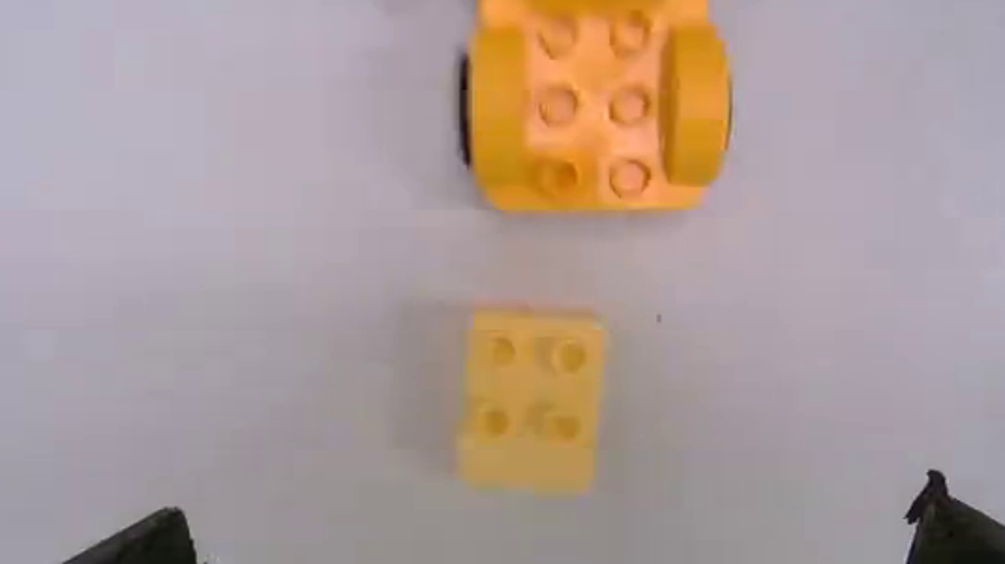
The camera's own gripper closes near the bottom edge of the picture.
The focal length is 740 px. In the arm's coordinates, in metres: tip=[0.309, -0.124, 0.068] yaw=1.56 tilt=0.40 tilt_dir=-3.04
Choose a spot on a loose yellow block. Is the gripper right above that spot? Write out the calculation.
Loose yellow block: at (531, 407)
Where the gripper would land: (570, 398)
Error right in the image: about -0.009 m
Error up in the image: about -0.001 m
Image right, in the arm's axes = (cos(yaw), sin(yaw)) = (cos(1.56), sin(1.56)) = (0.011, 1.000)
Image up, in the arm's axes = (-sin(yaw), cos(yaw)) = (-1.000, 0.011)
Move = error right * image right + error up * image up = -0.009 * (0.011, 1.000) + (-0.001) * (-1.000, 0.011) = (0.001, -0.009) m
Target = tip + move = (0.309, -0.124) + (0.001, -0.009) = (0.310, -0.133) m
Length of the move = sqrt(0.001^2 + (-0.009)^2) = 0.009 m
Lined up (within 0.02 m)? 0.009 < 0.02, so yes
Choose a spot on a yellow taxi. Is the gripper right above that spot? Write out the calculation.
Yellow taxi: at (595, 122)
Where the gripper would land: (570, 398)
Error right in the image: about 0.006 m
Error up in the image: about 0.066 m
Image right, in the arm's axes = (cos(yaw), sin(yaw)) = (cos(1.56), sin(1.56)) = (0.011, 1.000)
Image up, in the arm's axes = (-sin(yaw), cos(yaw)) = (-1.000, 0.011)
Move = error right * image right + error up * image up = 0.006 * (0.011, 1.000) + 0.066 * (-1.000, 0.011) = (-0.066, 0.007) m
Target = tip + move = (0.309, -0.124) + (-0.066, 0.007) = (0.243, -0.117) m
Length of the move = sqrt((-0.066)^2 + 0.007^2) = 0.066 m
Lined up (within 0.02 m)? 0.066 >= 0.02, so no
